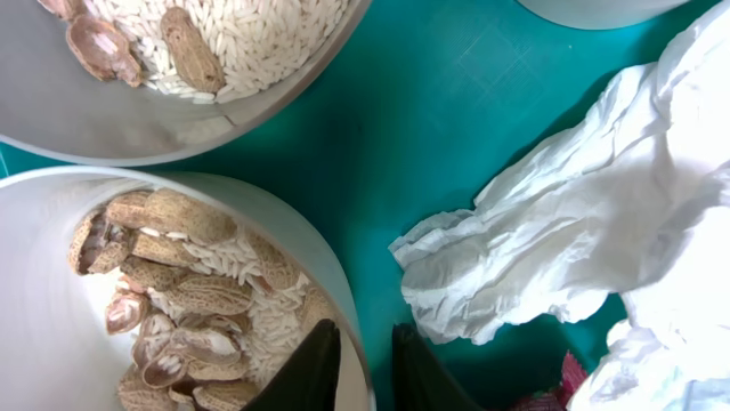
Question: how much the gripper must go left-right, up-down and front-back for touching the crumpled napkin @ (593,228)?
Answer: Right: 6.5 cm, up: 2.1 cm, forward: 2.0 cm.

Question: Estimate the straight-line distance from the gripper tips to the small white bowl @ (33,263).
Answer: 9.9 cm.

